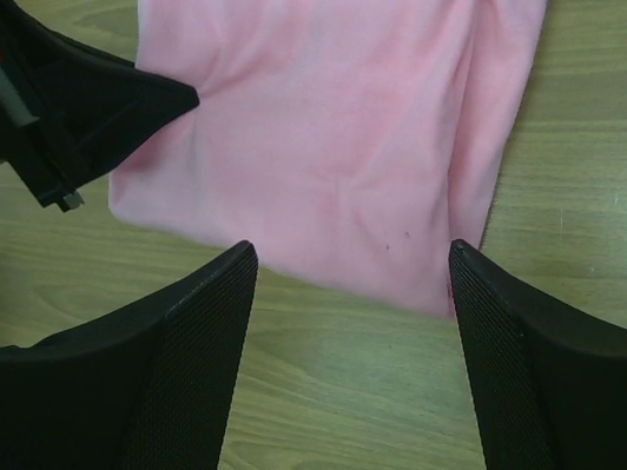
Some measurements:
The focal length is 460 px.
Question: How far from the tips of my gripper is the pink cloth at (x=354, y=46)?
Answer: 0.129 m from the fingertips.

